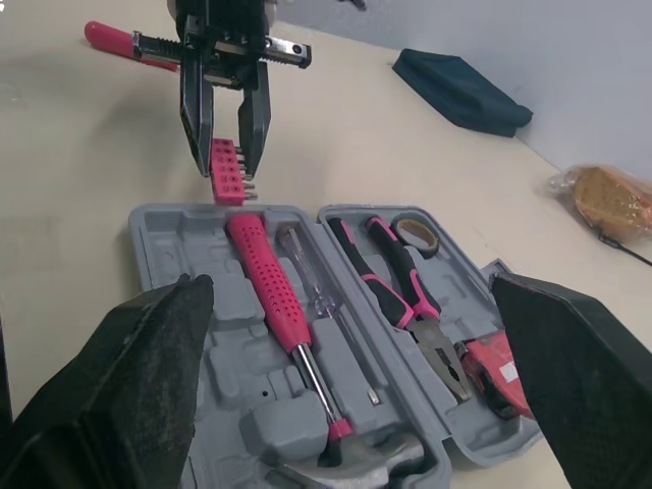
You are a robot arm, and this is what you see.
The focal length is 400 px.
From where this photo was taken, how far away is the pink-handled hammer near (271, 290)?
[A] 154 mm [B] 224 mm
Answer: B
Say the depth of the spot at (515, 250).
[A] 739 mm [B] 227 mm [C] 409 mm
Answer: C
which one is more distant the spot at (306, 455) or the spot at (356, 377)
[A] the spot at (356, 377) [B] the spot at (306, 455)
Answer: A
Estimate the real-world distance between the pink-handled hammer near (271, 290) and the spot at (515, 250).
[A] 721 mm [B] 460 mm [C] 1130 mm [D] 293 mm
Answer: D
